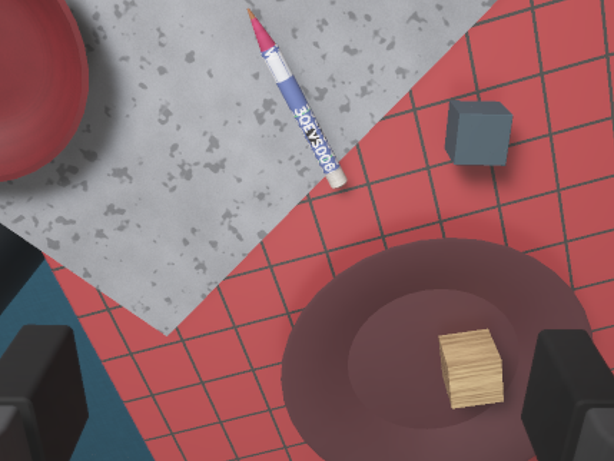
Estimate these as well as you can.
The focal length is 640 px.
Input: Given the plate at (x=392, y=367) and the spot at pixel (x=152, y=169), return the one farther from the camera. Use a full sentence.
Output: Depth comparison of the plate at (x=392, y=367) and the spot at pixel (x=152, y=169): the farther is the plate at (x=392, y=367).
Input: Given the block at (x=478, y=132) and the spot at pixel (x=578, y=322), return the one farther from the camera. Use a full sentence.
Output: Depth comparison of the block at (x=478, y=132) and the spot at pixel (x=578, y=322): the farther is the spot at pixel (x=578, y=322).
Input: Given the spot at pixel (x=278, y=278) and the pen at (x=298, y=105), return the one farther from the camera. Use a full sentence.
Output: Depth comparison of the spot at pixel (x=278, y=278) and the pen at (x=298, y=105): the farther is the spot at pixel (x=278, y=278).
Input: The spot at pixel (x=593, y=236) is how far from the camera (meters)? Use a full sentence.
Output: Seen from the camera, the spot at pixel (x=593, y=236) lies at a depth of 0.356 meters.
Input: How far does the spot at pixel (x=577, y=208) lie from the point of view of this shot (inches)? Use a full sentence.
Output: The spot at pixel (x=577, y=208) lies at roughly 13.7 inches from the camera.
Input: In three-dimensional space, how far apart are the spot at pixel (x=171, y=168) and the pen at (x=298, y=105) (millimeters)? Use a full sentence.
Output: The spot at pixel (x=171, y=168) and the pen at (x=298, y=105) sit about 77 millimeters from each other.
